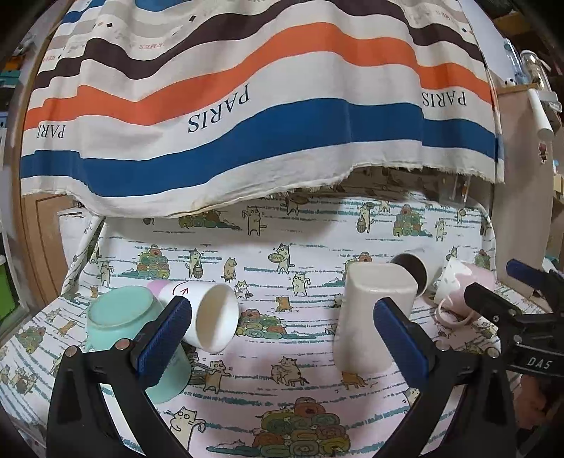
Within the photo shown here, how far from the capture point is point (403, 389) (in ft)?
0.485

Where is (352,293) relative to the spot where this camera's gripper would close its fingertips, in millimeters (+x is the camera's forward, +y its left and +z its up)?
(44, -62, -15)

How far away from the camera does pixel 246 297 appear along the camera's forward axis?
1.092 ft

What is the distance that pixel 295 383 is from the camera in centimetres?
17.6

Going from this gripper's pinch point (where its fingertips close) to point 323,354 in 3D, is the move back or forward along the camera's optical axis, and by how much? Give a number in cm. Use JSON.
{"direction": "forward", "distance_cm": 8.3}

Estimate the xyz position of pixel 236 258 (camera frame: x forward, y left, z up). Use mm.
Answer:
(372, 77, -41)

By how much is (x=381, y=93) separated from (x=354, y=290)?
31.6 cm

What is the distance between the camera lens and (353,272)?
0.190 meters

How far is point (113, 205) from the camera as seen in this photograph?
26.7 centimetres

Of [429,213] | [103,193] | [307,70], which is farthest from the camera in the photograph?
[429,213]

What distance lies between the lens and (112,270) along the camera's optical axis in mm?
339

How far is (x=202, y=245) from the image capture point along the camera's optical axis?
1.198ft

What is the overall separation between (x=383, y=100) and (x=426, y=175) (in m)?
0.345

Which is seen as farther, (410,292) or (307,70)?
(307,70)

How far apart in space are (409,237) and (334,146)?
0.256 meters

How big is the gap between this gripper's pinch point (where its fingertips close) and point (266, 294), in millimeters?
220

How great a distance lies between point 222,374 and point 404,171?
1.979 feet

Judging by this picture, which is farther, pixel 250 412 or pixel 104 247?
pixel 104 247

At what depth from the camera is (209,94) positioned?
289 mm

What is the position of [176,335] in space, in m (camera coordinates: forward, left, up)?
(0.088, 0.050, -0.048)

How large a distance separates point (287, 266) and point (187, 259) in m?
0.183

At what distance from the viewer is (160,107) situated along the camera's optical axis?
0.938ft

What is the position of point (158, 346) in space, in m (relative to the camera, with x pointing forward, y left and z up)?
(0.069, 0.050, -0.045)

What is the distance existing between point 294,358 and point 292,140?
0.249 metres

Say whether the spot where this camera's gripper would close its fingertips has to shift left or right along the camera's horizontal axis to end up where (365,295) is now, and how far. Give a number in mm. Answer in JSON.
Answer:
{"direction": "right", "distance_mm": 70}

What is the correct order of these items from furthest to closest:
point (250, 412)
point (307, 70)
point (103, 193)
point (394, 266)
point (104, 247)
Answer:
point (104, 247) > point (103, 193) > point (307, 70) > point (394, 266) > point (250, 412)
